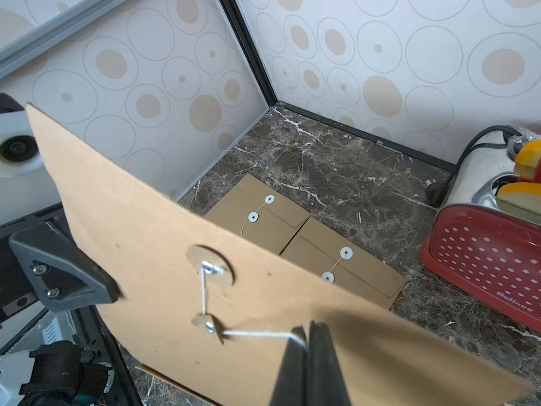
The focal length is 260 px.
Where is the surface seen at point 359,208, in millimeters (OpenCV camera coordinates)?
(199, 11, 564)

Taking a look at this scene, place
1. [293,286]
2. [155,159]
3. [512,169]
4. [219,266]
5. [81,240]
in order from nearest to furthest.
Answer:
[293,286] → [219,266] → [81,240] → [512,169] → [155,159]

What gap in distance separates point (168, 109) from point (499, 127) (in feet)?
2.45

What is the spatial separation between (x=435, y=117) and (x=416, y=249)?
26.5cm

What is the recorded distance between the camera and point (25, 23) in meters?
0.54

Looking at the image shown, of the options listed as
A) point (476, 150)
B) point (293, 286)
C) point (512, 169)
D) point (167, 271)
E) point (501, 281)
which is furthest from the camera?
point (476, 150)

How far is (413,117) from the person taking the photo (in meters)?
0.55

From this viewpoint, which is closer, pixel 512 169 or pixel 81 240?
pixel 81 240

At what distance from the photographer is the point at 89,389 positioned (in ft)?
1.79

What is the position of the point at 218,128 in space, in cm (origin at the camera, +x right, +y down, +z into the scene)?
(-16.0, -22.6, 87.7)

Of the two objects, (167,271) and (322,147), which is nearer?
(167,271)

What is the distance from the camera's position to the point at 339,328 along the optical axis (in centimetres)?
9.1

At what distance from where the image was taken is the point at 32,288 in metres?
0.24

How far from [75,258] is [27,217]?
6.8 cm

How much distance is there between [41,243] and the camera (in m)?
0.21

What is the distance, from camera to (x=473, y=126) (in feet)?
1.50

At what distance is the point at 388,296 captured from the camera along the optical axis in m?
0.44

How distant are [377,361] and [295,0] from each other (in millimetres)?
672

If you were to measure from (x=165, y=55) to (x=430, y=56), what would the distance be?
2.044ft

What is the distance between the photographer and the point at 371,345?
0.287 ft

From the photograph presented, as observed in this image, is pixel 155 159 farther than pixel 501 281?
Yes

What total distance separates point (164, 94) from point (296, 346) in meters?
0.78

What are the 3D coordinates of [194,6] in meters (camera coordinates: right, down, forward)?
(-0.189, -0.472, 0.690)
